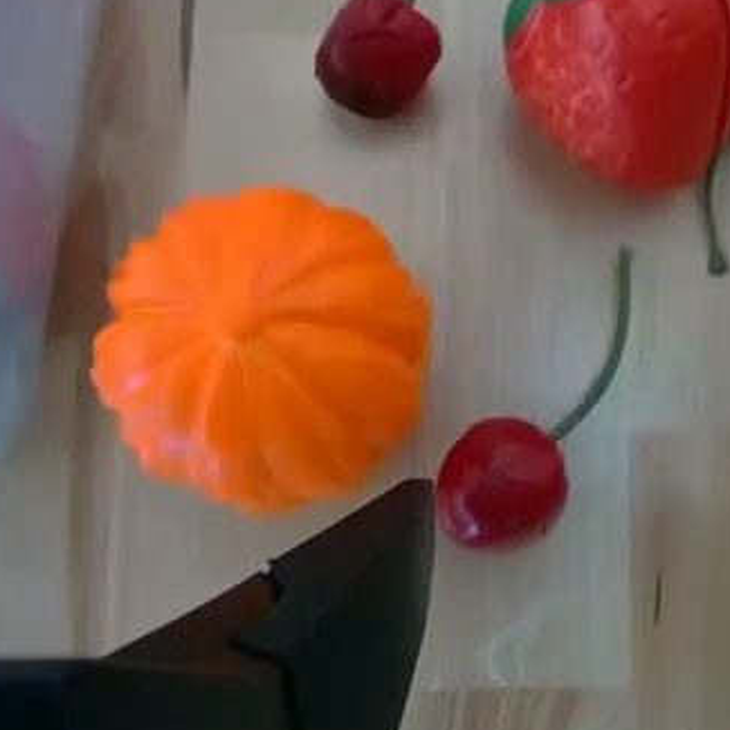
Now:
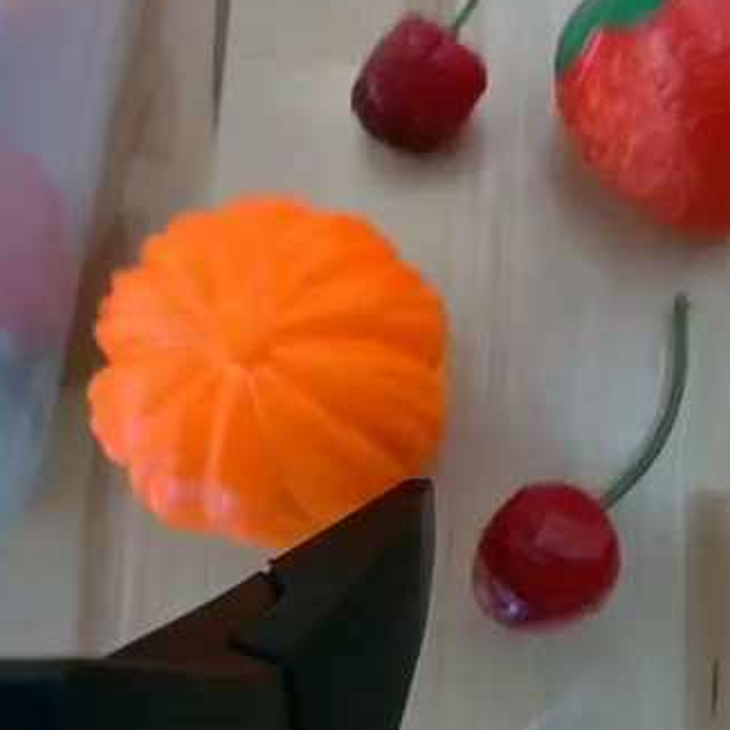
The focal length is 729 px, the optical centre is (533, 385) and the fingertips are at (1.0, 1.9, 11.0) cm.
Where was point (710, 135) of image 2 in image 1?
[645, 98]
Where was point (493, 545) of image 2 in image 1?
[451, 476]
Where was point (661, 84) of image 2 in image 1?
[599, 50]
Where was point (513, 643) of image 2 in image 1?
[472, 563]
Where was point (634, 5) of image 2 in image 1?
out of view
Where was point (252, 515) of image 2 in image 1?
[236, 478]
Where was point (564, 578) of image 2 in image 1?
[516, 502]
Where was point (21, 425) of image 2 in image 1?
[9, 372]
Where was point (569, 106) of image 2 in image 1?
[517, 72]
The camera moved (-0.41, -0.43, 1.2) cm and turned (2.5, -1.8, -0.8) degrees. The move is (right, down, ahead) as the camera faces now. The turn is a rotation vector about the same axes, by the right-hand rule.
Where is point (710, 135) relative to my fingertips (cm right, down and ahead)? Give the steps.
Same point in image 1: (645, 98)
Lens distortion: small
Without the rotation = (645, 98) rotated by (-2.5, 1.8, 0.8) degrees = (670, 134)
Shift in x = 670 - 710 = -40 px
Pixels from centre = 670 - 533 = 137 px
Depth = (focal length * move right - pixels from centre * move ahead) / shift = (729 * (-0.41) - 137 * 1.2) / (-40) = (-298.89 - 164.4) / (-40) = -463.29 / (-40) = 11.6 cm
Right of the camera = (x - centre x) * depth / focal length = (710 - 533) * 11.6 / 729 = 2.8 cm
Down from the camera = (y - centre y) * depth / focal length = (135 - 385) * 11.6 / 729 = -4.0 cm
Offset = (right, down, depth) - fingertips = (2.8, -4.0, 11.6) - (1.0, 1.9, 11.0) = (1.8, -5.9, 0.6) cm
Is that point where the fingertips would close? no
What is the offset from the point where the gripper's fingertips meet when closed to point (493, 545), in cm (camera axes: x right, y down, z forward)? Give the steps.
Same point in image 1: (451, 476)
Lens distortion: small
Without the rotation = (451, 476) rotated by (-2.5, 1.8, 0.8) degrees = (472, 507)
Shift in y = 507 - 545 = -38 px
Pixels from centre = 507 - 385 = 122 px
Depth = (focal length * move down - pixels from centre * move ahead) / shift = (729 * (-0.43) - 122 * 1.2) / (-38) = (-313.47 - 146.4) / (-38) = -459.87 / (-38) = 12.1 cm
Right of the camera = (x - centre x) * depth / focal length = (493 - 533) * 12.1 / 729 = -0.7 cm
Down from the camera = (y - centre y) * depth / focal length = (545 - 385) * 12.1 / 729 = 2.7 cm
Offset = (right, down, depth) - fingertips = (-0.7, 2.7, 12.1) - (1.0, 1.9, 11.0) = (-1.7, 0.8, 1.1) cm
Is that point where the fingertips would close? maybe
